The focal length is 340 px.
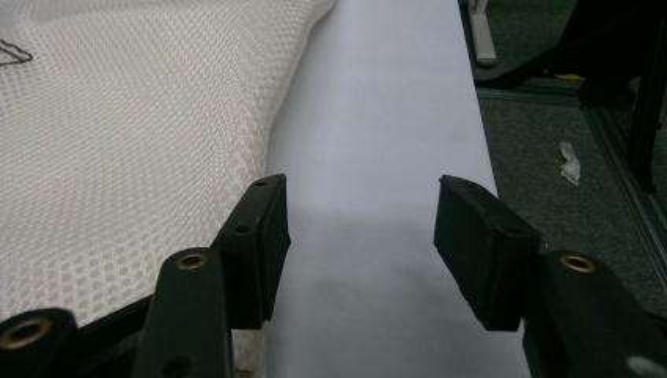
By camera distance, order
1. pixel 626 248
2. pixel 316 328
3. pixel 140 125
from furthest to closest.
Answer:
pixel 626 248, pixel 140 125, pixel 316 328

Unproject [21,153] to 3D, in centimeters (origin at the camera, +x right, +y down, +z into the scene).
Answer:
(-15.1, -1.8, 16.5)

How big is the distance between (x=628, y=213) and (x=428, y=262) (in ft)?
3.627

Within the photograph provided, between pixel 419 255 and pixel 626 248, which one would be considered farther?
pixel 626 248

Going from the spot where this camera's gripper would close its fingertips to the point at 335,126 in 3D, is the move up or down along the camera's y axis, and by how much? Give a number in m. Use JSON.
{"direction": "up", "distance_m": 0.040}

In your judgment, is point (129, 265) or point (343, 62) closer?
point (129, 265)

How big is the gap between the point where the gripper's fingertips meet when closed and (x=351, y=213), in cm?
2.9

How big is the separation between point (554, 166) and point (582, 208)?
0.498ft

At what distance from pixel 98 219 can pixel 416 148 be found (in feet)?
0.464

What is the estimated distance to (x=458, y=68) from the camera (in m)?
0.196

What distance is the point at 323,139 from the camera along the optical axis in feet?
0.544

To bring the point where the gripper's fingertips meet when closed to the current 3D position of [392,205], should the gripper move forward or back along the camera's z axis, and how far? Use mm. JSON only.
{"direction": "forward", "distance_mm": 31}

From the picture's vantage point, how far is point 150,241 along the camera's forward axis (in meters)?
0.133

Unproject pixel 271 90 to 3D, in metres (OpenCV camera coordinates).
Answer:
(-0.028, -0.046, 0.158)

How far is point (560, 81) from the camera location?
125.3 centimetres

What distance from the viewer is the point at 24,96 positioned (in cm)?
18.6

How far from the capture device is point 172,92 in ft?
0.621

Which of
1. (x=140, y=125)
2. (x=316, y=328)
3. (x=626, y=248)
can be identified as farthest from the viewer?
(x=626, y=248)

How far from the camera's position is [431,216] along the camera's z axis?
13.9 cm

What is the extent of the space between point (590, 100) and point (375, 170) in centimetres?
138.8

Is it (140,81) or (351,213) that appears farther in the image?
(140,81)

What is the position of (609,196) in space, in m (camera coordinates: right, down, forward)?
(0.782, 0.017, 0.953)

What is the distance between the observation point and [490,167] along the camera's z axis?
6.04 inches

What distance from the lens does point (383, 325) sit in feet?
0.378

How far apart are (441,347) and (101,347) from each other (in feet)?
0.310

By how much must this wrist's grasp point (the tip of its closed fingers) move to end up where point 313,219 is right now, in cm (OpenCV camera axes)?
(-1.6, 0.4, 2.7)

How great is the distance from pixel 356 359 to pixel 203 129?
4.99 inches
